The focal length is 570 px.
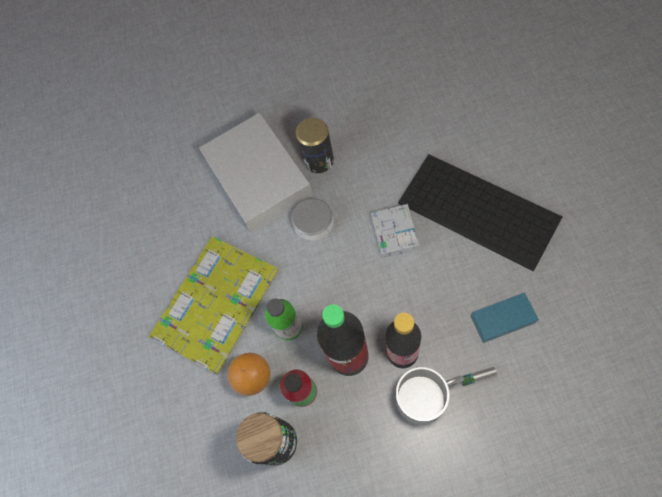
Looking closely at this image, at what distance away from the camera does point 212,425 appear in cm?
107.4

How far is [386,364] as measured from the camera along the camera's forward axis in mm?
1081

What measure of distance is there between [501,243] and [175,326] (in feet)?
2.190

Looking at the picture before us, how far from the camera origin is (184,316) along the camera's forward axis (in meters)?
1.150

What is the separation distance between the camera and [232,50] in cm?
140.2

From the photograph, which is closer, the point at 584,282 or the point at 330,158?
the point at 584,282

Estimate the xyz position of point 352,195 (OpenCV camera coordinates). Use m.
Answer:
(0.047, -0.112, 1.220)

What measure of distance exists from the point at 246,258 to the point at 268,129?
28.5cm

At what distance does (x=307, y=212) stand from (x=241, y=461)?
19.48 inches

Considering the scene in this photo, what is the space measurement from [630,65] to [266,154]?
827mm

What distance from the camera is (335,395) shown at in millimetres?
1070

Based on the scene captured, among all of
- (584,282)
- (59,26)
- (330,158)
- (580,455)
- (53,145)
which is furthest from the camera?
(59,26)

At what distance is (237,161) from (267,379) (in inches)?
18.22

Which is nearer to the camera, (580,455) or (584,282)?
(580,455)

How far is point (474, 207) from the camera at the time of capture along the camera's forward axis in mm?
1166

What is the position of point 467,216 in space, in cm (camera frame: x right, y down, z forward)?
(27.7, -6.4, 116.0)

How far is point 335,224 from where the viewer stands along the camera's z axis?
1200 millimetres

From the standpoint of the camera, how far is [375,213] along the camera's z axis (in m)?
1.167

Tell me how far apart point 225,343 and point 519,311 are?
0.562 metres

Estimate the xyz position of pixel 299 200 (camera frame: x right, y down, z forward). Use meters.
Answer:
(-0.066, -0.102, 1.213)

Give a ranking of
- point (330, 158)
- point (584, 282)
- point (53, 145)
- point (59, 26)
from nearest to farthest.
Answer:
point (584, 282) → point (330, 158) → point (53, 145) → point (59, 26)

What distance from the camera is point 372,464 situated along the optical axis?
1.019 m
